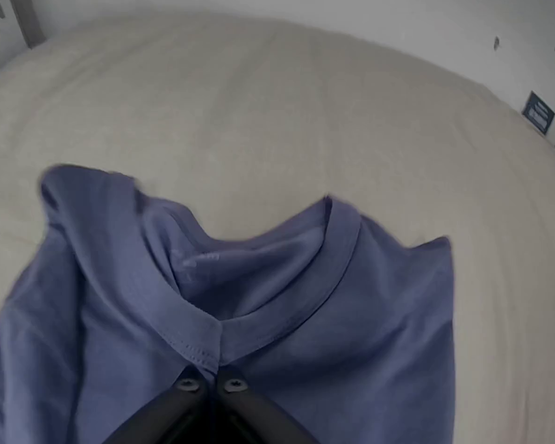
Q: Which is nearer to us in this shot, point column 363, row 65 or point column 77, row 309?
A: Point column 77, row 309
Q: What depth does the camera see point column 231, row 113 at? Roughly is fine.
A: 23 cm
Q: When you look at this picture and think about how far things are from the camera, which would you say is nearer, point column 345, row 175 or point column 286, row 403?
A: Point column 286, row 403
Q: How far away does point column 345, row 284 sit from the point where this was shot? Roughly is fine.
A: 14 cm
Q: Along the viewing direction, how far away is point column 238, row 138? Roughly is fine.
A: 21 cm
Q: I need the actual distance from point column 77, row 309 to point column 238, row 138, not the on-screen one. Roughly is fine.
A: 17 cm
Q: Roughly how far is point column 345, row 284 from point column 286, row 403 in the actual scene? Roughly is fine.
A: 7 cm
